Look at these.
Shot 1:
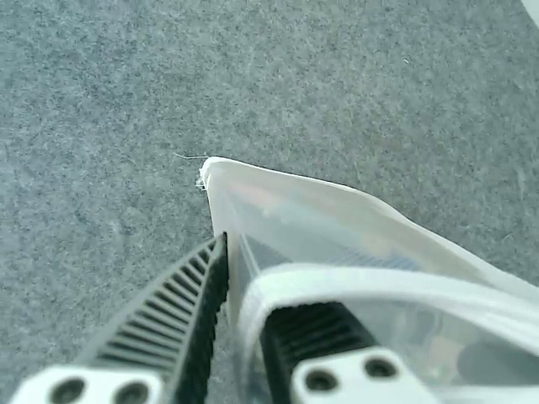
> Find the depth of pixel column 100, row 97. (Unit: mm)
255
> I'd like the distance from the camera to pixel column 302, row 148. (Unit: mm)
278
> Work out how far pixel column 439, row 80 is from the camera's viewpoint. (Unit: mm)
295
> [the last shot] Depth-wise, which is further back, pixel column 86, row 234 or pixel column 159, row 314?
pixel column 86, row 234
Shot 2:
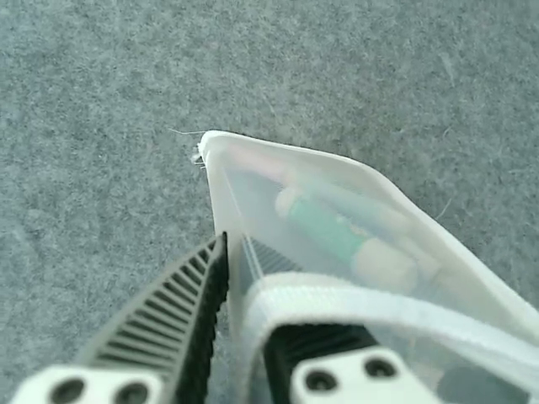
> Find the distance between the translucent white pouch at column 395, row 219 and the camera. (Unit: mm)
272
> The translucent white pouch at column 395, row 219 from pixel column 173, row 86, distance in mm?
178
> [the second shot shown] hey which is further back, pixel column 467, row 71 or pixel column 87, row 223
pixel column 467, row 71
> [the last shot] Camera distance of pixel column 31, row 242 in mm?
232
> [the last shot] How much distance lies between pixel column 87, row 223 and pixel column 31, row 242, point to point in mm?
33
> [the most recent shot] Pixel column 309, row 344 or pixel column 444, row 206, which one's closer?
pixel column 309, row 344
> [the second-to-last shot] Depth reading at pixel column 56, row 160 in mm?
246
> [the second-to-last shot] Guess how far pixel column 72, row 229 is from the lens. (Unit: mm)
244
